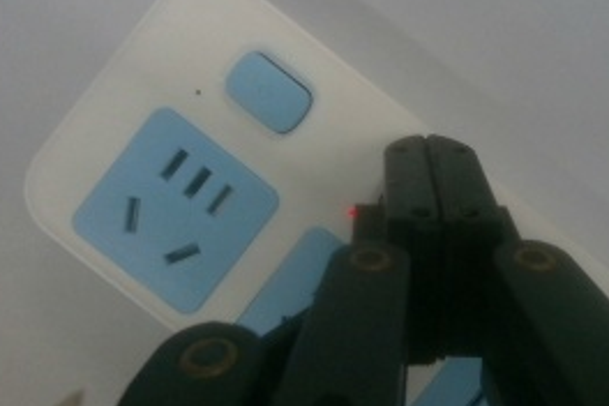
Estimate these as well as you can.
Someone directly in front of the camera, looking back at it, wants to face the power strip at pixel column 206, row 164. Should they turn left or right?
right

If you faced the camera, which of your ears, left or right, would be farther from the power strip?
left

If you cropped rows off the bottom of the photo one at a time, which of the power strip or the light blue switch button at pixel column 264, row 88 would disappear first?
the power strip

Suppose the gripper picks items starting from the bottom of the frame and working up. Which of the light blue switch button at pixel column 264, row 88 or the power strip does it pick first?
the power strip

